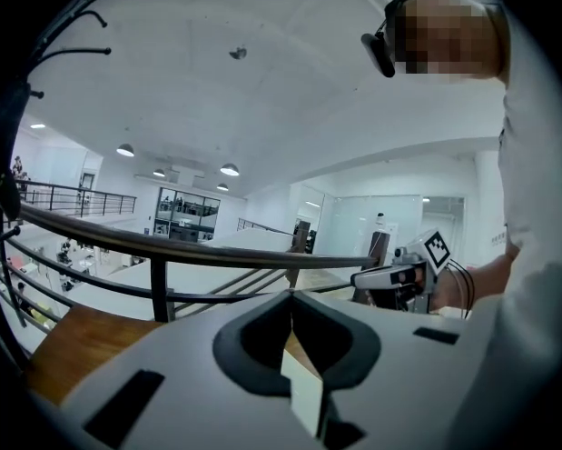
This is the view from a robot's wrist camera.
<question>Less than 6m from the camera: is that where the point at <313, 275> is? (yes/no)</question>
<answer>Yes</answer>
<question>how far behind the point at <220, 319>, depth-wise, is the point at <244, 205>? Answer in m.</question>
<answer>Roughly 6.49m</answer>
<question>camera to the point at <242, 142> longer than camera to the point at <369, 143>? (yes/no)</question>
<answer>Yes</answer>
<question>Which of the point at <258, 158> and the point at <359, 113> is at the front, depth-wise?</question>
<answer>The point at <359, 113></answer>
